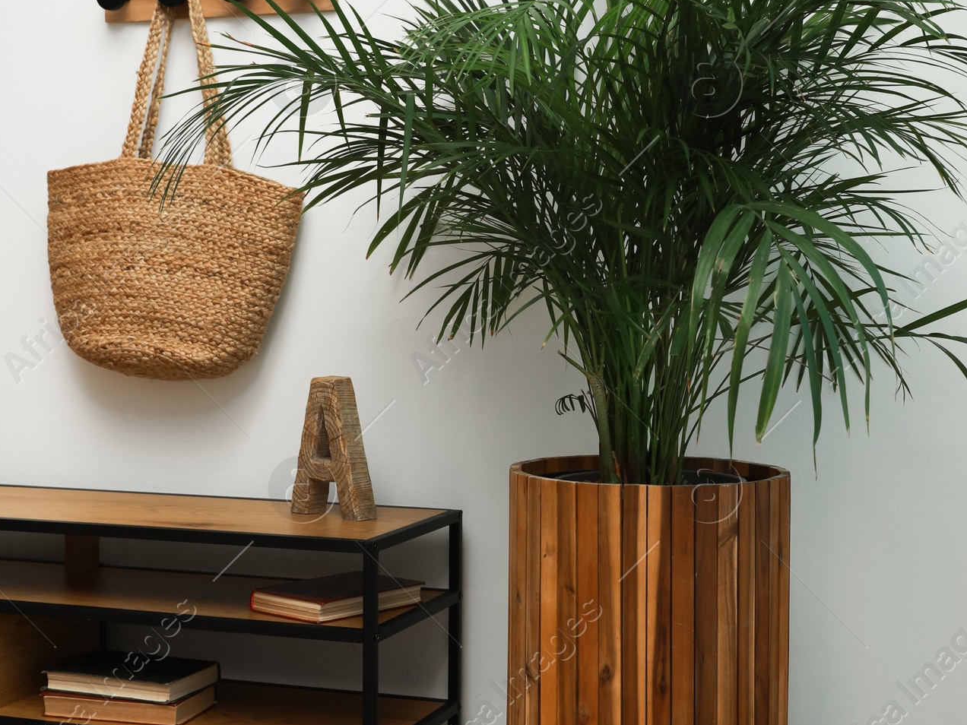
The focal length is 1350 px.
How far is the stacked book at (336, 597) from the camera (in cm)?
220.9
